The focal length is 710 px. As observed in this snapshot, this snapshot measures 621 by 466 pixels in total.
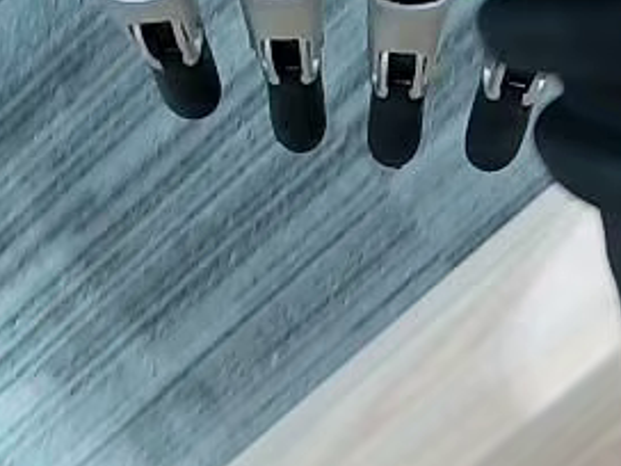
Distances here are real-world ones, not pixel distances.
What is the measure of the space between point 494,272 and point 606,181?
0.389 m

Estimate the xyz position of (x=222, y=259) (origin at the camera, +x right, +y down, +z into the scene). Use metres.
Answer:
(-0.062, 0.020, 0.510)

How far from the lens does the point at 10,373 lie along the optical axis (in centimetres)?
52.0

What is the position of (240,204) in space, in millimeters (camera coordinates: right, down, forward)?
(-48, -18, 506)

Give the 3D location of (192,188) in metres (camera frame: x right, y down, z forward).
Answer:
(-0.081, -0.029, 0.507)

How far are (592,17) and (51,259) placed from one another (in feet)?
1.659

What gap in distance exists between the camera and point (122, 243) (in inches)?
20.17

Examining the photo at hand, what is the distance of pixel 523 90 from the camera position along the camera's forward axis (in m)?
0.150

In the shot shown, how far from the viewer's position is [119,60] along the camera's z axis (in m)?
0.498

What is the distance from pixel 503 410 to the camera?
43.1cm

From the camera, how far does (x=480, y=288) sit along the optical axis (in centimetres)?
43.3

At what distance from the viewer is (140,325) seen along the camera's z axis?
0.516m

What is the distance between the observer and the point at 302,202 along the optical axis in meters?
0.503

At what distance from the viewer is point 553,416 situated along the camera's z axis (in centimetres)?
43.0
